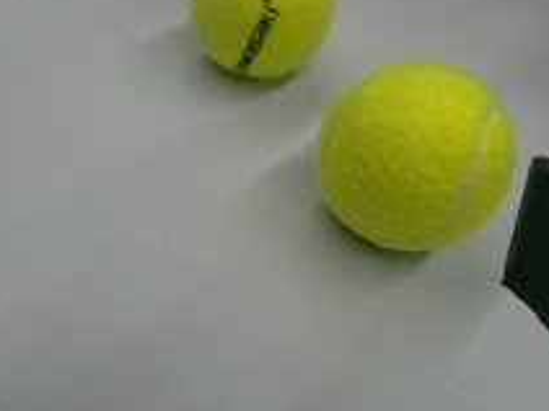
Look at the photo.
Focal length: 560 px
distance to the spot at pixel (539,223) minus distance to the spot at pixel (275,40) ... -15.6 centimeters
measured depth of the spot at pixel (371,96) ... 19.1 centimeters
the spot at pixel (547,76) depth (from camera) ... 31.6 centimeters
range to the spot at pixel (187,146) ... 24.3 centimeters
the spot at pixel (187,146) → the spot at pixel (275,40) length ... 6.0 centimeters
